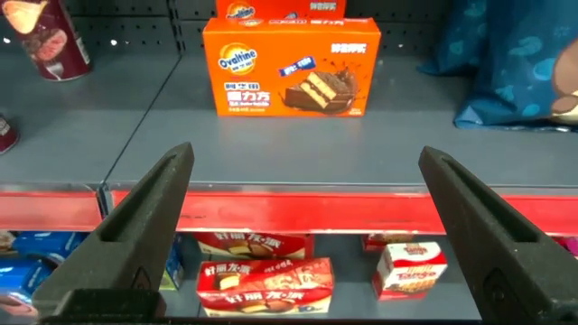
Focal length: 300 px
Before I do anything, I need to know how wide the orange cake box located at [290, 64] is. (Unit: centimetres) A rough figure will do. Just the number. 10
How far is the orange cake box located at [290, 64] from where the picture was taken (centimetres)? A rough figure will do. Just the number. 32
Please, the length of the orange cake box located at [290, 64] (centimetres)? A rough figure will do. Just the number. 18
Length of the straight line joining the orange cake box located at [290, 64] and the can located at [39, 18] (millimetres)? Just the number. 323
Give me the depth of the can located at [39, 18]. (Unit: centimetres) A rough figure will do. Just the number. 37
